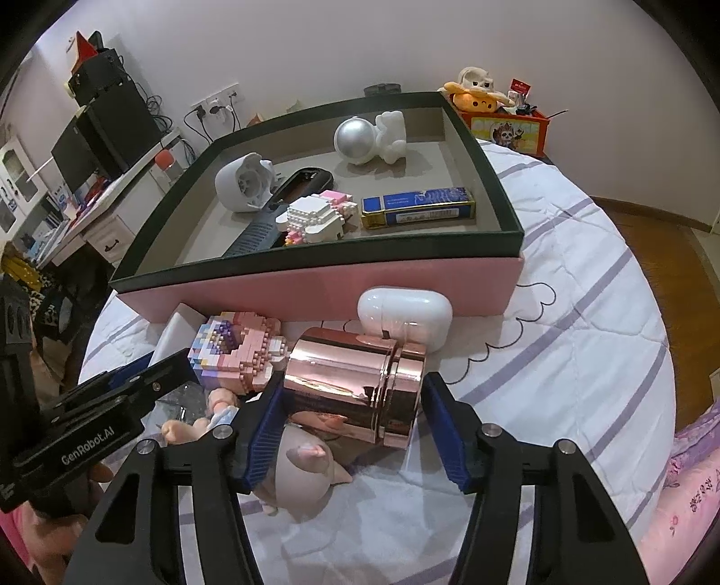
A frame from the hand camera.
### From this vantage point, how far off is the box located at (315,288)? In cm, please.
approx. 13.5 centimeters

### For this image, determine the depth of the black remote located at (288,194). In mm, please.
approx. 221 millimeters

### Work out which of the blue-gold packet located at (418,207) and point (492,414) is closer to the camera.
point (492,414)

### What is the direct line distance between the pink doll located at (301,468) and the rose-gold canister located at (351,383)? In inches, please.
approx. 1.5 inches

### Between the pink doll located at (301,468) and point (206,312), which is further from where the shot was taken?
point (206,312)

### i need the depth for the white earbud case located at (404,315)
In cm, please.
approx. 11.5 centimeters

